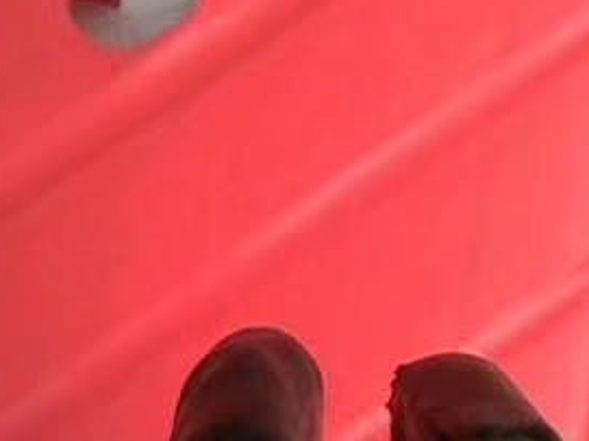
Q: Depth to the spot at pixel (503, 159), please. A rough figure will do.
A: It's about 21 cm away.
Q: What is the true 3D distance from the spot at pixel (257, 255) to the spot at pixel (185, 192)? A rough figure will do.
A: They're about 2 cm apart.
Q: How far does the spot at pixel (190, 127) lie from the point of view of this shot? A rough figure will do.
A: Approximately 21 cm.
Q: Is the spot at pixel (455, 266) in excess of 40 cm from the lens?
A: no
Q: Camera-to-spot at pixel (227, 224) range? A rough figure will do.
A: It's roughly 20 cm from the lens.
